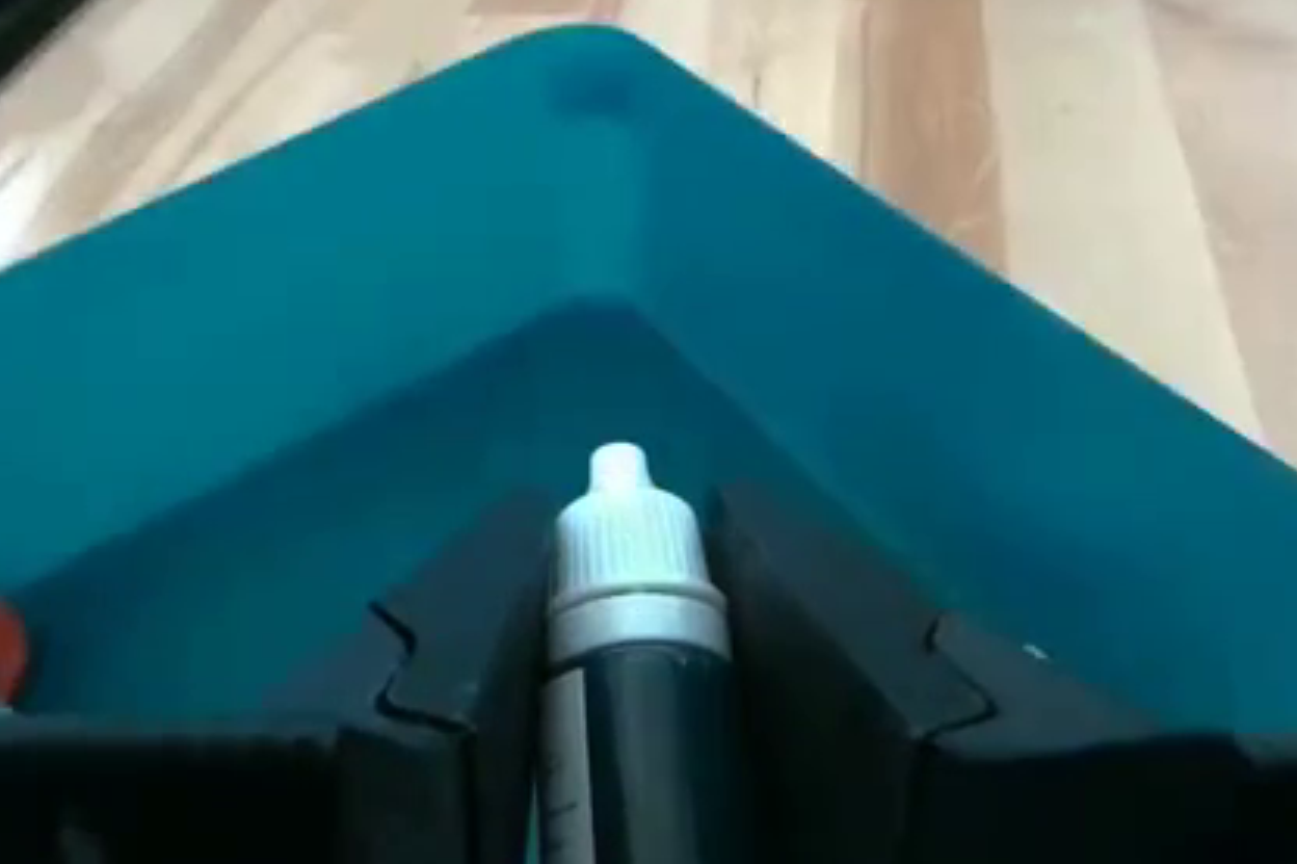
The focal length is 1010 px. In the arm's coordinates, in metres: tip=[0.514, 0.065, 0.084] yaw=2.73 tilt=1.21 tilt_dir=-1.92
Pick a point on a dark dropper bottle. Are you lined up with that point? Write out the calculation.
Dark dropper bottle: pixel (621, 644)
Spot straight below the gripper: (636, 532)
Error right in the image ~ -0.002 m
Error up in the image ~ -0.021 m
Image right, in the arm's axes = (cos(yaw), sin(yaw)) = (cos(2.73), sin(2.73)) = (-0.916, 0.400)
Image up, in the arm's axes = (-sin(yaw), cos(yaw)) = (-0.400, -0.916)
Move = error right * image right + error up * image up = -0.002 * (-0.916, 0.400) + (-0.021) * (-0.400, -0.916) = (0.010, 0.018) m
New position = tip + move = (0.514, 0.065) + (0.010, 0.018) = (0.524, 0.083) m
Distance to move = sqrt(0.010**2 + 0.018**2) = 0.021 m
Lined up (within 0.02 m)? 0.021 >= 0.02, so no
